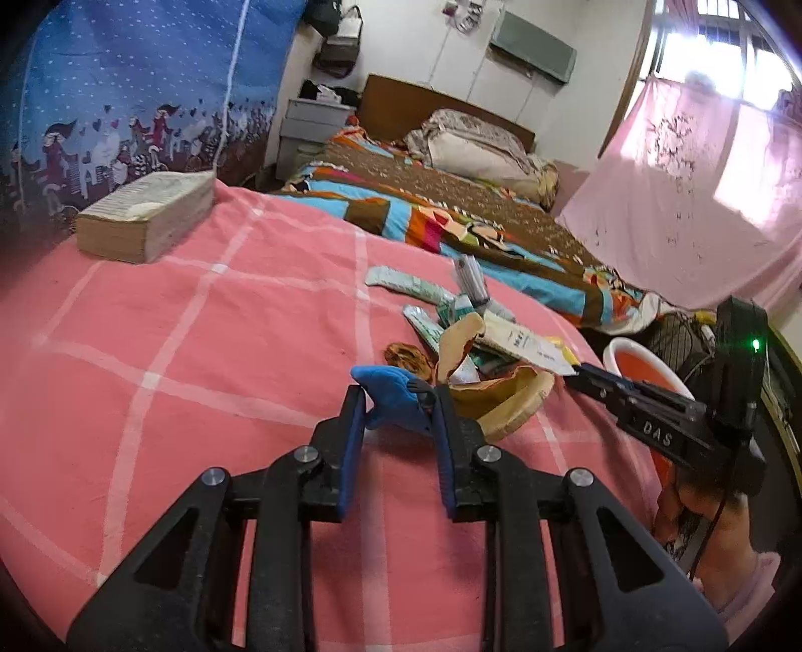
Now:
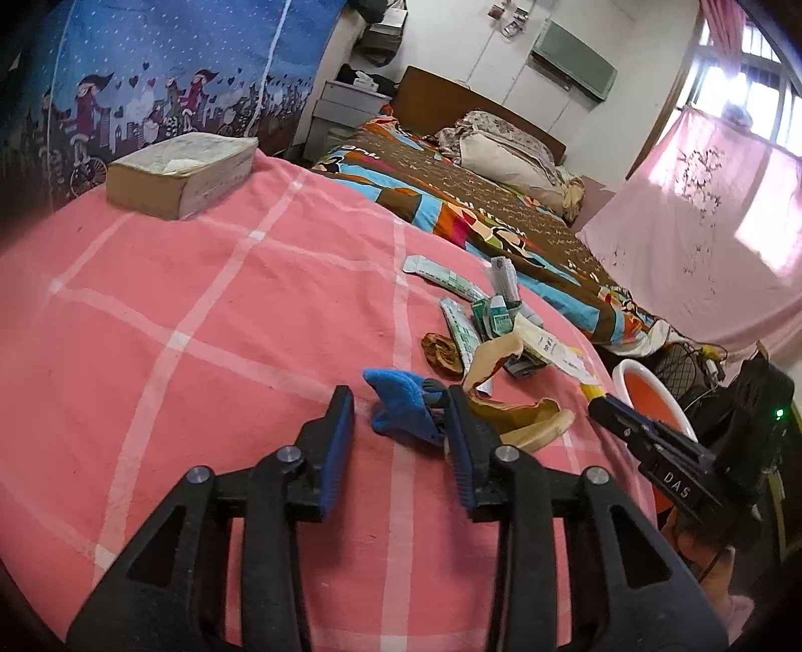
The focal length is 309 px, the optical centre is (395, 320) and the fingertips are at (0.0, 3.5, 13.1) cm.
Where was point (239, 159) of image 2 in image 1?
[198, 194]
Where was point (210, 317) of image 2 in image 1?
[178, 354]
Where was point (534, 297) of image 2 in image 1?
[509, 290]
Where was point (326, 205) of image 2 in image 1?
[287, 228]
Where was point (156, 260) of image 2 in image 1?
[126, 304]
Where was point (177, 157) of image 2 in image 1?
[138, 201]
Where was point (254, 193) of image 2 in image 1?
[216, 226]
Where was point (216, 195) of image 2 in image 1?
[180, 233]
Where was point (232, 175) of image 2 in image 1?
[193, 211]
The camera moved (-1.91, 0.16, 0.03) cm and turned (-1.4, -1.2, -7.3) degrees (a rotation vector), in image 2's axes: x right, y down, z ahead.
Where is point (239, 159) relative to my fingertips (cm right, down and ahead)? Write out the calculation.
In image 1: (198, 194)
Lens distortion: too large to triangulate
Depth by eye ≈ 21.8 cm
Right of the camera ≈ -13.7 cm
Down from the camera ≈ -14.1 cm
From the fingertips = (right, down, depth) - fingertips = (-13.7, -14.1, 21.8) - (0.0, 3.5, 13.1) = (-13.7, -17.6, 8.7) cm
Between the fingers? no
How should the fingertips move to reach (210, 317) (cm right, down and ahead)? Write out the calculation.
In image 1: (178, 354)
Lens distortion: too large to triangulate
Depth by eye ≈ 12.8 cm
Right of the camera ≈ -8.8 cm
Down from the camera ≈ -0.1 cm
From the fingertips = (right, down, depth) - fingertips = (-8.8, -0.1, 12.8) - (0.0, 3.5, 13.1) = (-8.8, -3.6, -0.3) cm
Between the fingers? no
